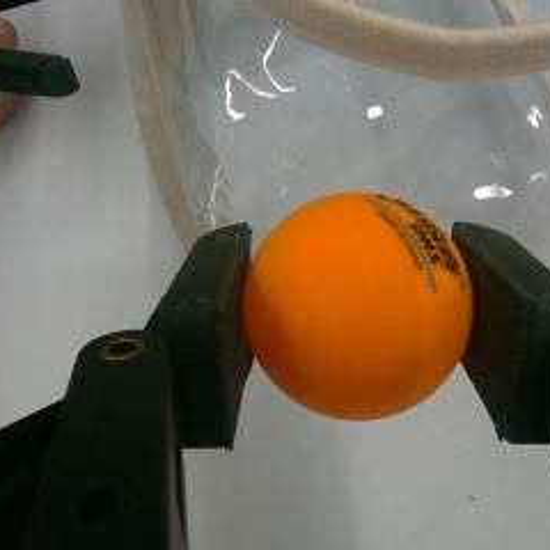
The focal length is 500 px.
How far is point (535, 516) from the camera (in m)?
0.237
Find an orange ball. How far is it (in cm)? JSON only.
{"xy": [358, 305], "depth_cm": 8.2}
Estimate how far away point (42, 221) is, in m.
0.320
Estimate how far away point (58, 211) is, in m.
0.321
